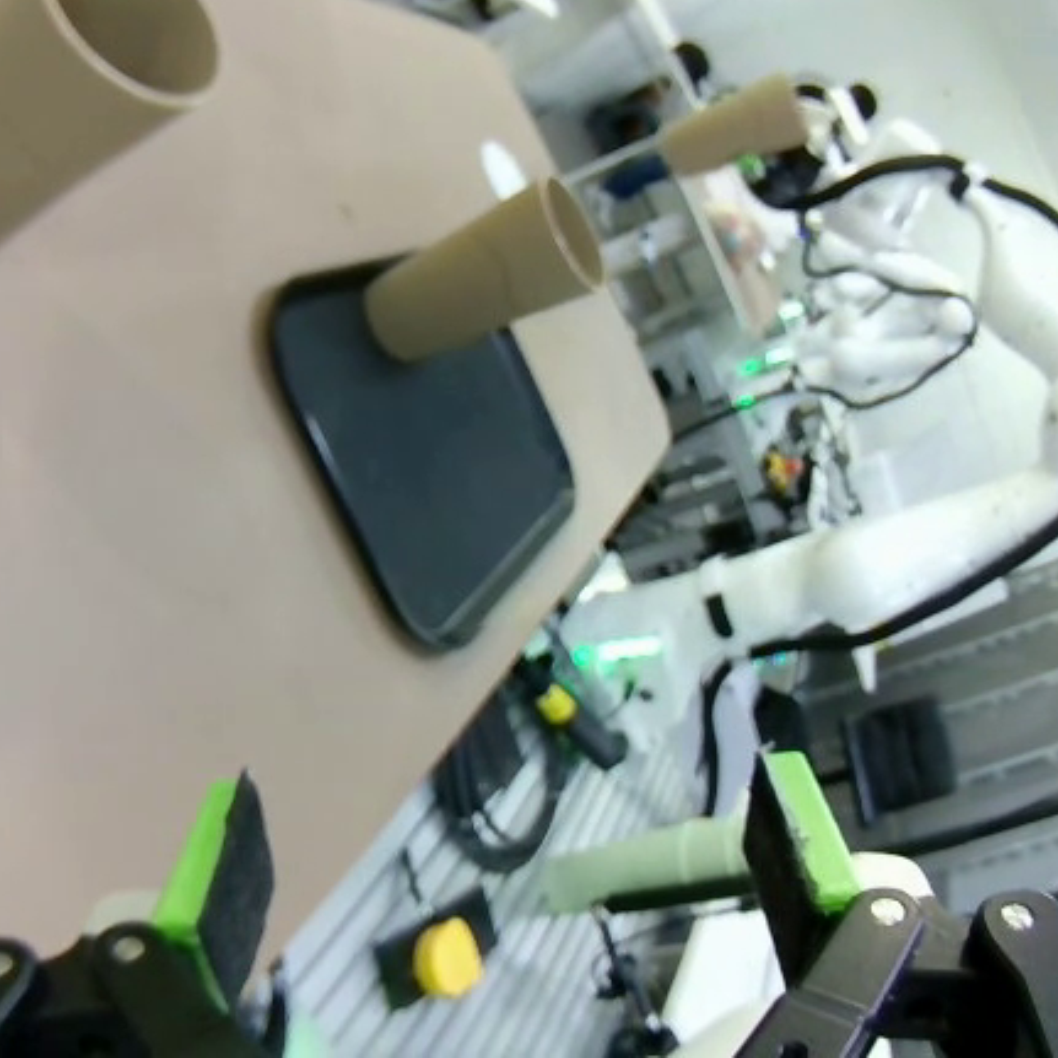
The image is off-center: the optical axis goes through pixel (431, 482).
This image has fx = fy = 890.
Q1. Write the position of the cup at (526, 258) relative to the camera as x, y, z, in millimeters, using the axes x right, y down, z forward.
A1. 61, -141, 552

